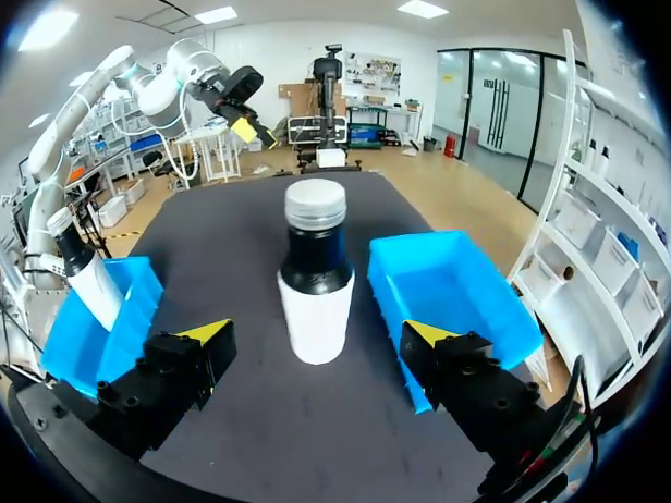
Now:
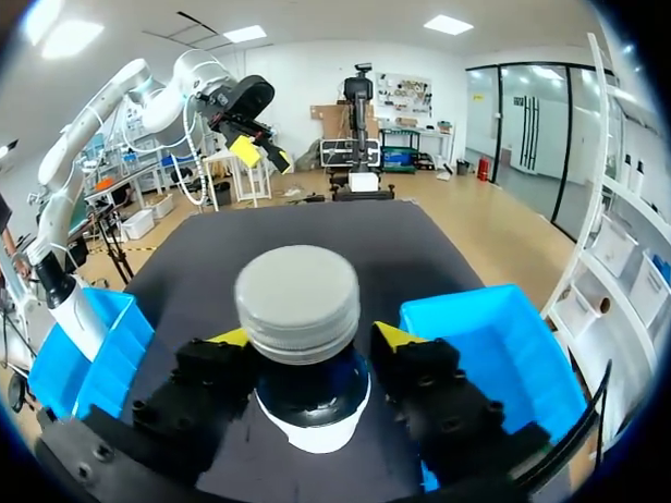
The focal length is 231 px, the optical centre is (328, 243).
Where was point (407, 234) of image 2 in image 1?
[373, 199]
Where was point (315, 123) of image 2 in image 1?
[283, 101]
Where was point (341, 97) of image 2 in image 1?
[310, 76]
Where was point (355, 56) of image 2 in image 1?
[324, 35]
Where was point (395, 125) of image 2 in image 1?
[363, 103]
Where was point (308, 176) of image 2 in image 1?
[276, 154]
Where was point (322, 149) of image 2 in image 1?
[290, 127]
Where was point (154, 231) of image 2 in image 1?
[128, 217]
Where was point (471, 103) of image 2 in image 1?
[440, 83]
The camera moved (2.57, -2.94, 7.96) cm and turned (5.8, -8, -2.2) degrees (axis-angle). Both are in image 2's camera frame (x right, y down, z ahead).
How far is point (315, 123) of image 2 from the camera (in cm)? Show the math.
Same point in image 1: (283, 101)
Lens distortion: too large to triangulate
Estimated depth ≈ 372.0 cm
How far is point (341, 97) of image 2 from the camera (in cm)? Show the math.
Same point in image 1: (310, 76)
Lens distortion: too large to triangulate
Estimated depth ≈ 350.1 cm
